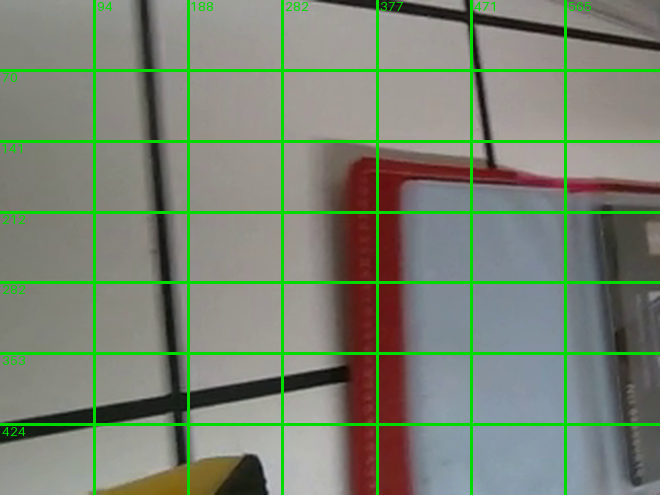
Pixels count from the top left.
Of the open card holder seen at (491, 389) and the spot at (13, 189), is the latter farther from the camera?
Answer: nope
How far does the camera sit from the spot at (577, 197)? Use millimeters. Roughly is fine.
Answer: approximately 242 millimeters
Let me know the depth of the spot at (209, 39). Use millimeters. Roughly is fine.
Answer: approximately 200 millimeters
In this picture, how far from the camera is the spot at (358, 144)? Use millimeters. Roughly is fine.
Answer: approximately 217 millimeters
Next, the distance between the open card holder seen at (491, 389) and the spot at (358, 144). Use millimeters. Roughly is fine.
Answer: approximately 75 millimeters
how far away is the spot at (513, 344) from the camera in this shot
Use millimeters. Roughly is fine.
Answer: approximately 221 millimeters
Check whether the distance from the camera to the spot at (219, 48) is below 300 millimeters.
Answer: yep
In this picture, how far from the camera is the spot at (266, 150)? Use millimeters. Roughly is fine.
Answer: approximately 203 millimeters
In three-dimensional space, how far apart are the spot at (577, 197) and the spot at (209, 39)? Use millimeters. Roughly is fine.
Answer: approximately 119 millimeters
